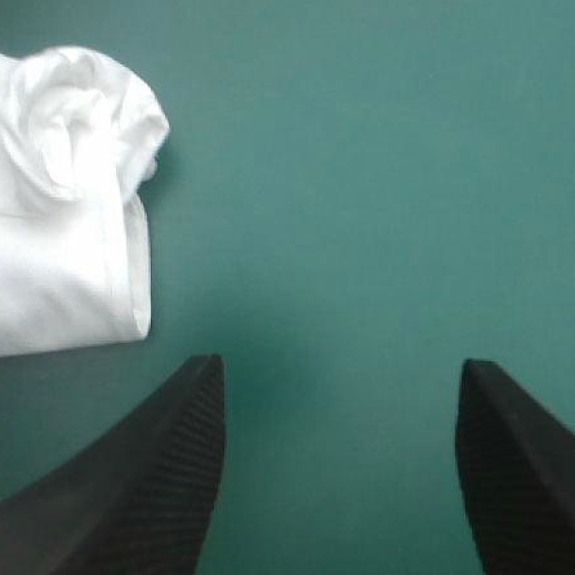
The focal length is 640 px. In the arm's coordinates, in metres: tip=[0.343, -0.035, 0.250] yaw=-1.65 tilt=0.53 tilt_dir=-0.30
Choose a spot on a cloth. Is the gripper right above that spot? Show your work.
Cloth: at (43, 142)
Going straight down, the gripper lands at: (287, 361)
Error right in the image ≈ -0.098 m
Error up in the image ≈ 0.083 m
Image right, in the arm's axes = (cos(yaw), sin(yaw)) = (cos(-1.65), sin(-1.65)) = (-0.079, -0.997)
Image up, in the arm's axes = (-sin(yaw), cos(yaw)) = (0.997, -0.079)
Move = error right × image right + error up × image up = -0.098 × (-0.079, -0.997) + 0.083 × (0.997, -0.079) = (0.090, 0.091) m
New position = tip + move = (0.343, -0.035) + (0.090, 0.091) = (0.433, 0.056) m
Distance to move = √(0.090² + 0.091²) = 0.128 m
Lined up (within 0.02 m)? 0.128 ≥ 0.02, so no
